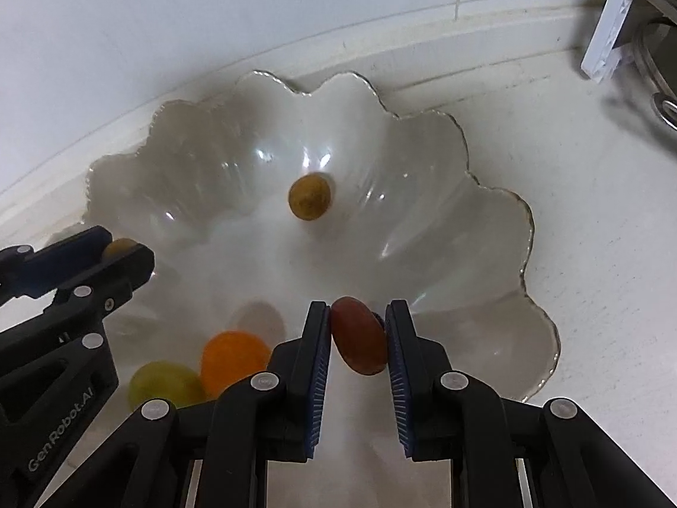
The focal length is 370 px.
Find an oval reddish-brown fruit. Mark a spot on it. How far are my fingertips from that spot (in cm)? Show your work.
Where the fingertips would meet: pixel (360, 314), depth ~ 12.9 cm
Oval reddish-brown fruit: pixel (356, 331), depth ~ 11.0 cm
Forward = object depth - fingertip depth = 11.0 - 12.9 = -1.9 cm
Right of the fingertips ~ -0.1 cm
Down from the fingertips ~ 0.0 cm
Straight-line distance = sqrt(forward**2 + right**2 + down**2) = sqrt((-1.9)**2 + (-0.1)**2 + 0.0**2) = 1.9 cm
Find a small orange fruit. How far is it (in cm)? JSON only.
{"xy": [234, 355], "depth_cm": 16.0}
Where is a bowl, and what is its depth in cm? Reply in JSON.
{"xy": [409, 226], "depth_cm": 20.4}
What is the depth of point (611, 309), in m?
0.193
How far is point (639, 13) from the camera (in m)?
0.203
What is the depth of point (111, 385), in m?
0.080
